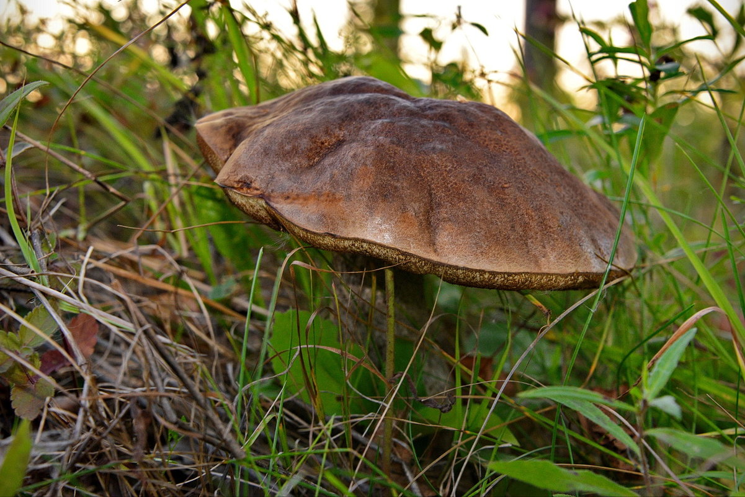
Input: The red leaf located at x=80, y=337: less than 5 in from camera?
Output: nope
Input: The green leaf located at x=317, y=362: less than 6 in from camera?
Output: nope
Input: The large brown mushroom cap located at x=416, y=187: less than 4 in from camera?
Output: nope
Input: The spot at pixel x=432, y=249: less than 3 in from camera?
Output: nope
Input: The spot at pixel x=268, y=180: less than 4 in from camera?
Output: nope
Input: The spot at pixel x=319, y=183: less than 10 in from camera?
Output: yep
